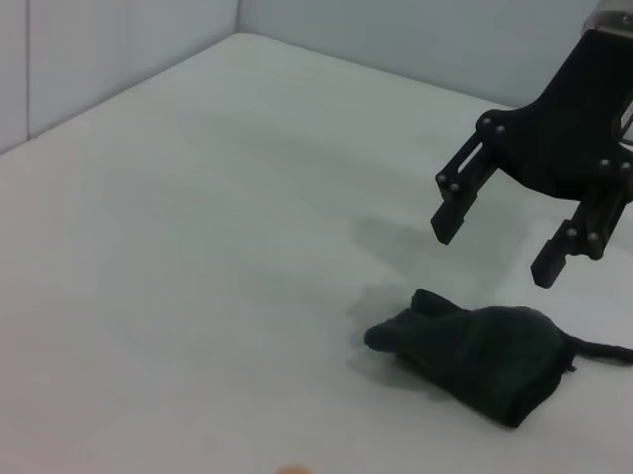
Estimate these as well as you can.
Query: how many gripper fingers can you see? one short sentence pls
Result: There are two gripper fingers in view.
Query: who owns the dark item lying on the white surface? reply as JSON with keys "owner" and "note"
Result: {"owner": null, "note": "can't tell who owns it from a photo"}
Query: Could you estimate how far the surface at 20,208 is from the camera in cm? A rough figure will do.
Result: 55
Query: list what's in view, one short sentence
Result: A black robot gripper, a crumpled dark green cloth with a dark cord-like strip, and a white surface with pale walls behind it.
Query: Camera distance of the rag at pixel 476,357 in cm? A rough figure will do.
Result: 47
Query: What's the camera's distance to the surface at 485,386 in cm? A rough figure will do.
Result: 46
